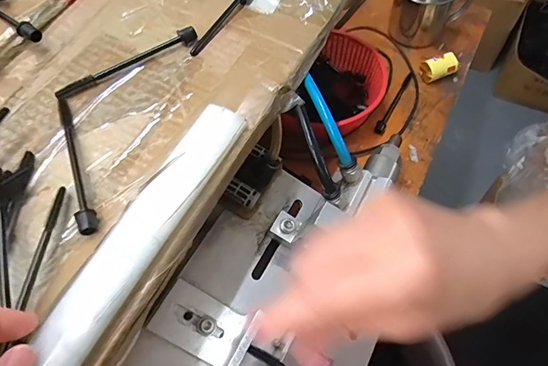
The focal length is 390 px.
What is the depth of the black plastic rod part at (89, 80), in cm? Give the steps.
Endpoints: (54, 94), (195, 33)
Actual span ≈ 10.5 cm
Span in the image = √((195 − 54)² + (94 − 33)²) = 154 px
Distance from the camera = focal length × actual span / span in the image = 390 × 10.5 / 154 = 26.6 cm
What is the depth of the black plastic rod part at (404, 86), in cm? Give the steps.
Endpoints: (410, 72), (377, 134)
Actual span ≈ 7.9 cm
Span in the image = √((410 − 377)² + (134 − 72)²) = 70 px
Distance from the camera = focal length × actual span / span in the image = 390 × 7.9 / 70 = 44.0 cm
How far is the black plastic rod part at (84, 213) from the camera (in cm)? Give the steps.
Endpoints: (57, 101), (91, 234)
Actual span ≈ 8.1 cm
Span in the image = √((91 − 57)² + (234 − 101)²) = 137 px
Distance from the camera = focal length × actual span / span in the image = 390 × 8.1 / 137 = 23.1 cm
